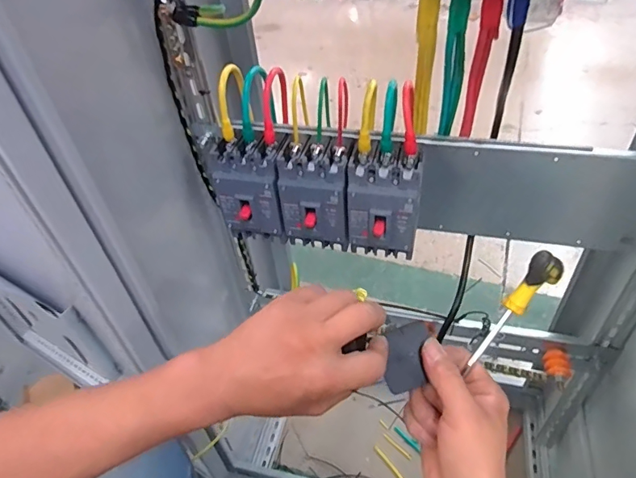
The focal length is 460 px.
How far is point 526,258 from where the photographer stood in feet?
4.226

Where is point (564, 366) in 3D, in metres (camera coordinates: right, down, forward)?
(0.352, 0.181, 0.662)

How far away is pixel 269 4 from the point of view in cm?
257.4

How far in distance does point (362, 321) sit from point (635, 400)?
51.9cm

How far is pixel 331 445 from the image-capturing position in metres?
1.023

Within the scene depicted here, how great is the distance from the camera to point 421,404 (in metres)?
0.406

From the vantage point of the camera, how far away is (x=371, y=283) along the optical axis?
1.321 meters

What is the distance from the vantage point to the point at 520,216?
1.792 feet

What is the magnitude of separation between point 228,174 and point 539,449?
2.803 ft

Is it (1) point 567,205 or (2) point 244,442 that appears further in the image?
(2) point 244,442

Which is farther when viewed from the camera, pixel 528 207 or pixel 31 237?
pixel 31 237

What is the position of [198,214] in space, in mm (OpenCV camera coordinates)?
(-171, -35, 667)

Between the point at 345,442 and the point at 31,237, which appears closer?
the point at 31,237

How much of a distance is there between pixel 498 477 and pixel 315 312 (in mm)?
188

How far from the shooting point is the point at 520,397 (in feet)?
3.457

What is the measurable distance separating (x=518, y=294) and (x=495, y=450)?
4.90 inches

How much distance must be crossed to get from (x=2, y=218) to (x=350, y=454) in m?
0.801

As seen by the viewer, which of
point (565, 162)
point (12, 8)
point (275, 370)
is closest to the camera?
point (275, 370)

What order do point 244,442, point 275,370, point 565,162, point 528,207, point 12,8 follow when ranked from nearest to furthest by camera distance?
point 275,370 → point 12,8 → point 565,162 → point 528,207 → point 244,442

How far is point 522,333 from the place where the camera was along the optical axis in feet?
2.305

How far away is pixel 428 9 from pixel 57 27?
1.169 ft

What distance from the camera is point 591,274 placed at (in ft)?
2.502

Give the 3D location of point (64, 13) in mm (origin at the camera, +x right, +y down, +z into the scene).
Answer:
(-249, -221, 455)
